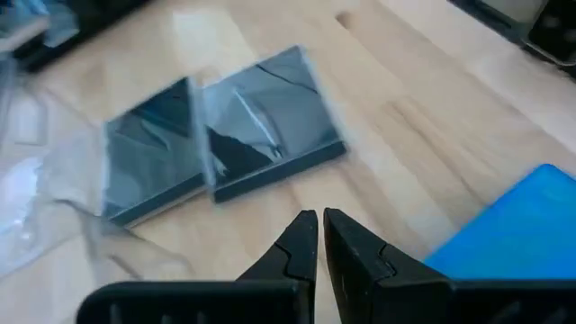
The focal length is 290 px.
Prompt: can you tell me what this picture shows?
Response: a black gripper is over a light wooden table with two shiny dark rectangular cases side by side, some clear plastic on the left and a flat blue item on the right.

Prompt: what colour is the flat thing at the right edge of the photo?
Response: it's bright blue.

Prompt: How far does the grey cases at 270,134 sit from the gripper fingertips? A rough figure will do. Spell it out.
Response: One hundred sixty-nine millimetres

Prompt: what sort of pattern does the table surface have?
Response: light wood grain

